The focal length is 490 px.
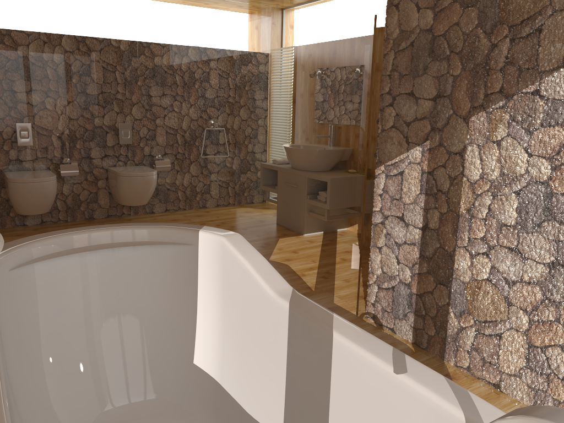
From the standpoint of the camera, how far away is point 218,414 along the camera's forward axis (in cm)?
167

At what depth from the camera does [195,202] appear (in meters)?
5.34

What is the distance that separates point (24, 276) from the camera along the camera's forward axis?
1542 millimetres

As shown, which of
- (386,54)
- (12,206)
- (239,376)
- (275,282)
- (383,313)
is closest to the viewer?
(275,282)

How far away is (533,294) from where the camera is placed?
185 cm

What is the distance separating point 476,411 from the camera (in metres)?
0.92

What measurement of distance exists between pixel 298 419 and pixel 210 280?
24.0 inches

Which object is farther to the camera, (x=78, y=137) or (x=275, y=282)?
(x=78, y=137)

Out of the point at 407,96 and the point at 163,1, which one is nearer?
the point at 407,96

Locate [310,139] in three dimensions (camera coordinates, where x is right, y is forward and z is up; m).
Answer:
(0.30, 5.02, 0.74)

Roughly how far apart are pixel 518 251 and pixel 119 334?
1.54 meters

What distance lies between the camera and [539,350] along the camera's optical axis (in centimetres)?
185

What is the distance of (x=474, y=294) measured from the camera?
2069mm

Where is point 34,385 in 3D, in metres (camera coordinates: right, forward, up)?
(-0.77, 1.53, -0.54)

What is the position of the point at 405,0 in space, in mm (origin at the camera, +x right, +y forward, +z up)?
(565, 2231, 962)

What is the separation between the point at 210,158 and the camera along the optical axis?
533cm

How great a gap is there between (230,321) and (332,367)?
54 centimetres

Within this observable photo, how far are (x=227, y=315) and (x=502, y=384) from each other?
1184mm

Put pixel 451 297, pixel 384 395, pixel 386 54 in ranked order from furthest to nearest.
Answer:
pixel 386 54 → pixel 451 297 → pixel 384 395

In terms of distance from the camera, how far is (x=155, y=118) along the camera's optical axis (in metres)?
4.92

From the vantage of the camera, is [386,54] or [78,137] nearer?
[386,54]

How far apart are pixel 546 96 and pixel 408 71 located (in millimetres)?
670

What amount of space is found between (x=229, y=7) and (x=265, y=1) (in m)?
0.38
